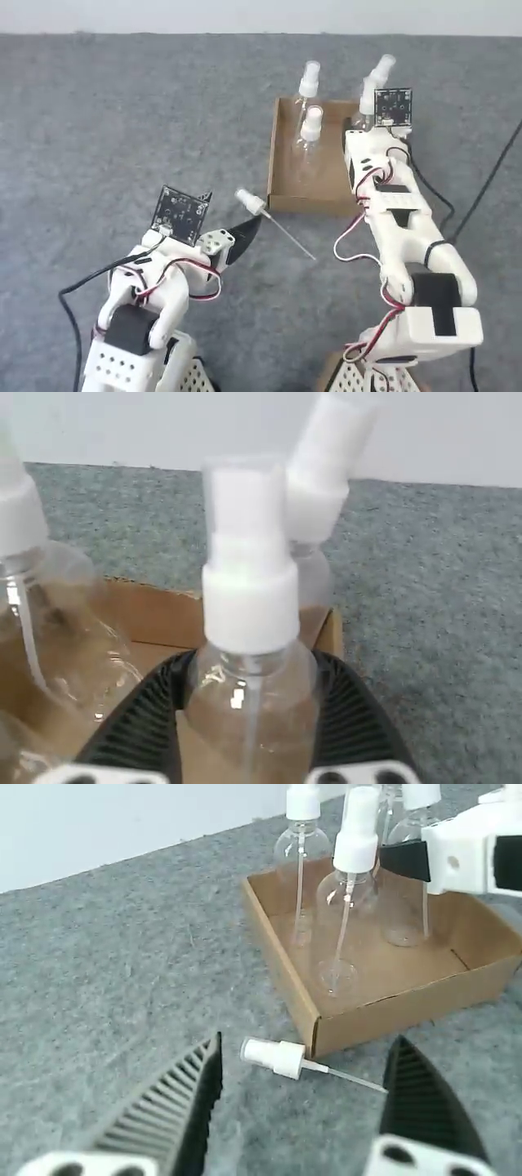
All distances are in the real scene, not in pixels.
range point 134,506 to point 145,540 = 1.9 inches
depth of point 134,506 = 14.5 inches
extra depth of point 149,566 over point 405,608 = 2.8 inches
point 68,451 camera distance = 16.0 inches
